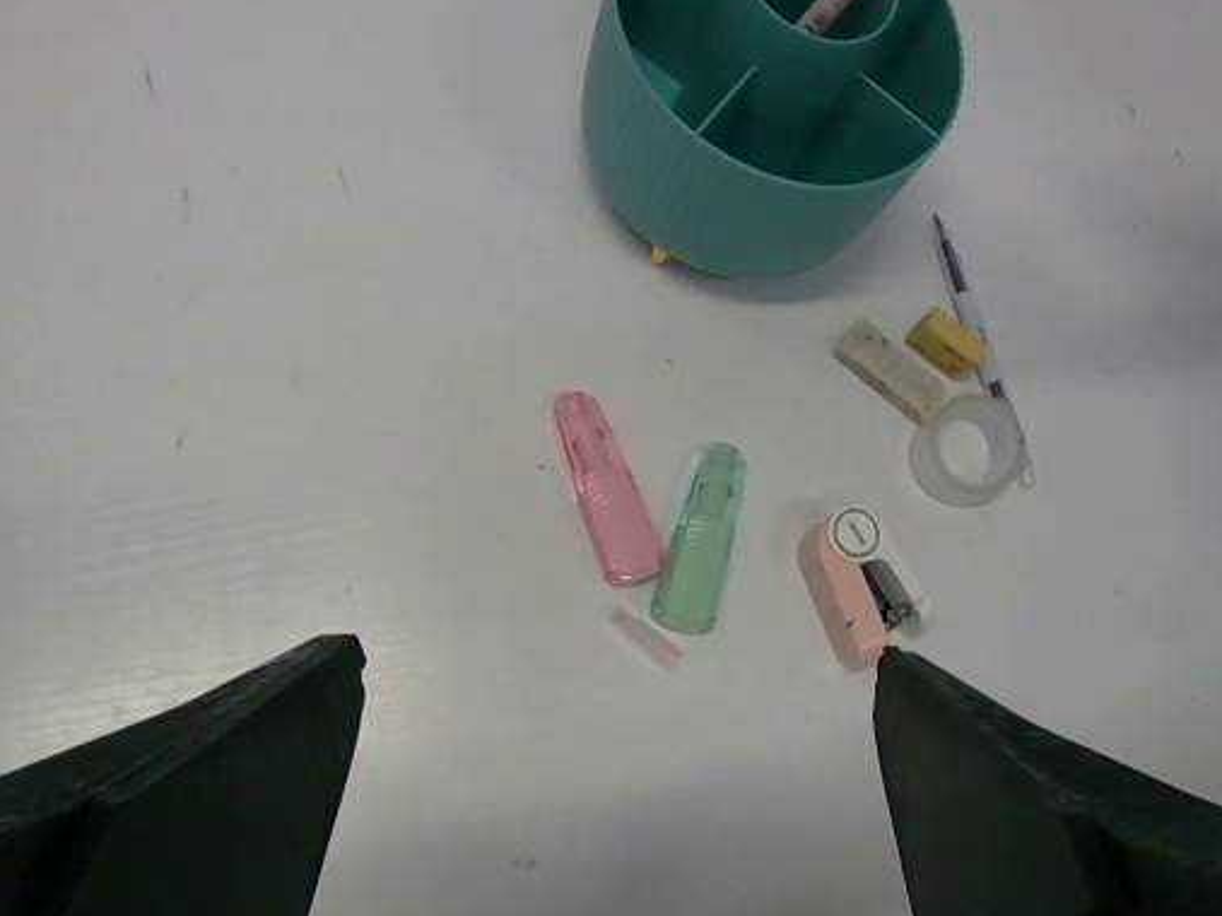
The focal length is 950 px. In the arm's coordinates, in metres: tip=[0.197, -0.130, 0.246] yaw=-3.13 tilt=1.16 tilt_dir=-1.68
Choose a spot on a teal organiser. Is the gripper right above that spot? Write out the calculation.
Teal organiser: pixel (750, 141)
Going straight down, the gripper lands at: (473, 755)
Offset right in the image ≈ 0.094 m
Offset up in the image ≈ 0.249 m
Image right, in the arm's axes = (cos(yaw), sin(yaw)) = (cos(-3.13), sin(-3.13)) = (-1.000, -0.012)
Image up, in the arm's axes = (-sin(yaw), cos(yaw)) = (0.012, -1.000)
Move = offset right * image right + offset up * image up = 0.094 * (-1.000, -0.012) + 0.249 * (0.012, -1.000) = (-0.091, -0.250) m
Goal = tip + move = (0.197, -0.130) + (-0.091, -0.250) = (0.106, -0.380) m
Distance to move = sqrt((-0.091)^2 + (-0.250)^2) = 0.266 m
Lined up (within 0.02 m)? 0.266 >= 0.02, so no
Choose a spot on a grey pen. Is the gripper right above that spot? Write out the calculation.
Grey pen: pixel (965, 300)
Going straight down, the gripper lands at: (473, 755)
Offset right in the image ≈ 0.229 m
Offset up in the image ≈ 0.227 m
Image right, in the arm's axes = (cos(yaw), sin(yaw)) = (cos(-3.13), sin(-3.13)) = (-1.000, -0.012)
Image up, in the arm's axes = (-sin(yaw), cos(yaw)) = (0.012, -1.000)
Move = offset right * image right + offset up * image up = 0.229 * (-1.000, -0.012) + 0.227 * (0.012, -1.000) = (-0.226, -0.230) m
Goal = tip + move = (0.197, -0.130) + (-0.226, -0.230) = (-0.029, -0.360) m
Distance to move = sqrt((-0.226)^2 + (-0.230)^2) = 0.322 m
Lined up (within 0.02 m)? 0.322 >= 0.02, so no
